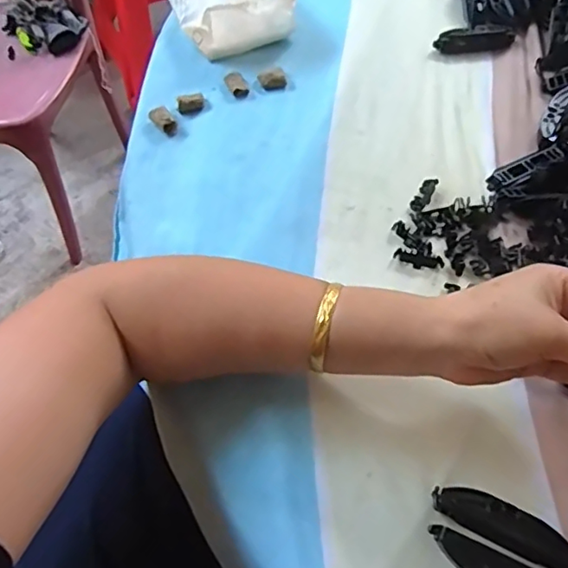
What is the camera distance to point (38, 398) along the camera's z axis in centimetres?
29.1

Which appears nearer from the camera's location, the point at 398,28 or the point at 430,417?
the point at 430,417

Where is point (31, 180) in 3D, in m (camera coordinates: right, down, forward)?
(-0.720, -0.296, 1.590)

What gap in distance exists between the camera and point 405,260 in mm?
419

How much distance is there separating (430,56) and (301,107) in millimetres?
146

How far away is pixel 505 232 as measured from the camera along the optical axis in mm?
428

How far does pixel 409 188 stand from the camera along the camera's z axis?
0.452 m

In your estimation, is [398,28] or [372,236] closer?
[372,236]

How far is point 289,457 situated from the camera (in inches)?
13.75

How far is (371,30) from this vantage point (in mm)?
552

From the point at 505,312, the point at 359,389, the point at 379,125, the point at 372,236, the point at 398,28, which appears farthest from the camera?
the point at 398,28

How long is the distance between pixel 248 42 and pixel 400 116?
0.163 meters

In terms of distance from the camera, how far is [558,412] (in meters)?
0.364

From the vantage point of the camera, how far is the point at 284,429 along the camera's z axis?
35.7cm

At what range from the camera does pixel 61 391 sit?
300mm

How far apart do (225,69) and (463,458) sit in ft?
1.279

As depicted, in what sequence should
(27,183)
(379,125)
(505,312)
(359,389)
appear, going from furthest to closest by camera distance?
(27,183) > (379,125) > (359,389) > (505,312)

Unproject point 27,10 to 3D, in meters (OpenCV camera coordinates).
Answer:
(-0.543, -0.577, 1.161)

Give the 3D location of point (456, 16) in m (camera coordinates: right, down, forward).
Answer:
(0.178, -0.275, 0.571)

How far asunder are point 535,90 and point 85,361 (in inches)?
18.02

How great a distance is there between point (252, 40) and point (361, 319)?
1.107 feet

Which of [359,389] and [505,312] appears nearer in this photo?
[505,312]

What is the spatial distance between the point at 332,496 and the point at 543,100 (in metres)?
0.398
